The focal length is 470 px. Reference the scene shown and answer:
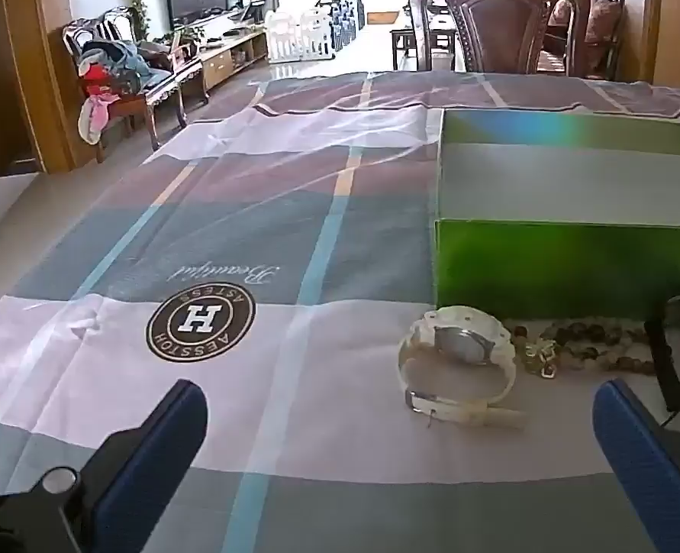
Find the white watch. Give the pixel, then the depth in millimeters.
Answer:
[459, 368], 258 millimeters

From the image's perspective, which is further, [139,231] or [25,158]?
[25,158]

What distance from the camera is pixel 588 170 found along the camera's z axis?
15.74 inches

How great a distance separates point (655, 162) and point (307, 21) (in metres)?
4.824

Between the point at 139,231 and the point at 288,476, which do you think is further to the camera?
the point at 139,231

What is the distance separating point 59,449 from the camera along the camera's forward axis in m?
0.233

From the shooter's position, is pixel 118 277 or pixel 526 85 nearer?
pixel 118 277

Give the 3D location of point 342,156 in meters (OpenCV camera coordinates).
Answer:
(0.001, -0.133, 0.511)

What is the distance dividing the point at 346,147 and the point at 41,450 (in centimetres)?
44.0

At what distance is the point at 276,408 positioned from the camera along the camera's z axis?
252mm

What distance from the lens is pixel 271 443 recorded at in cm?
23.4

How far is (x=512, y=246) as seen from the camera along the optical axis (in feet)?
0.812

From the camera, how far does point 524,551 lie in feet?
0.548

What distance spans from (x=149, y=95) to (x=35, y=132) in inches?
37.82

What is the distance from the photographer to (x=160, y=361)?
0.947 feet

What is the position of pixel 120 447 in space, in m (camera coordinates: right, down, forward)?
(-0.044, 0.034, 0.081)

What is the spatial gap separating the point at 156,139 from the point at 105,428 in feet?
9.901

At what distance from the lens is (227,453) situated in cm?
23.0
